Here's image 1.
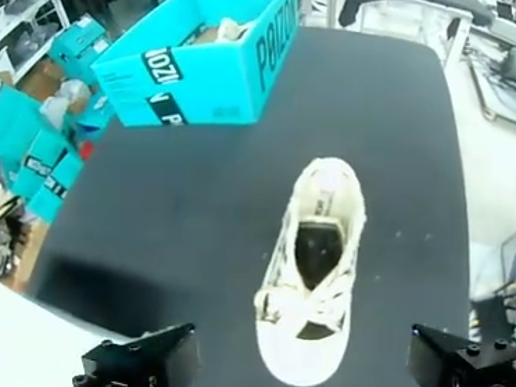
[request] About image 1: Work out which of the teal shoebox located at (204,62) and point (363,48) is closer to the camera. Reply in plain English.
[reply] I'd say the teal shoebox located at (204,62).
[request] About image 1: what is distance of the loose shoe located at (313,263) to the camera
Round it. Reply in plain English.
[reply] It's 27 cm away.
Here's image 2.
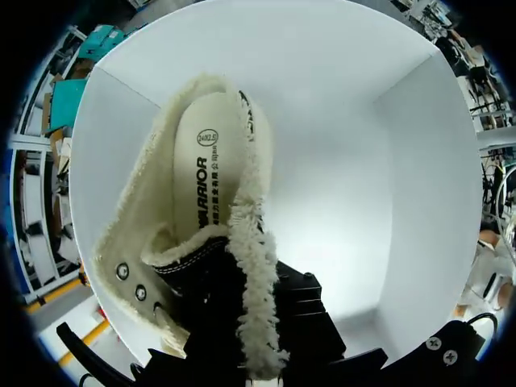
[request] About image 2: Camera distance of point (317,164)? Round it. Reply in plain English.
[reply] Roughly 18 cm from the viewpoint.
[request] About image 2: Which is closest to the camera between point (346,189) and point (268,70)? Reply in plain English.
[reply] Point (268,70) is in front.
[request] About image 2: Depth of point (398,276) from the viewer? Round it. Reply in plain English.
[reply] Somewhere near 17 cm.
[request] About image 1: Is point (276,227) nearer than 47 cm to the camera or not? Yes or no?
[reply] Yes.
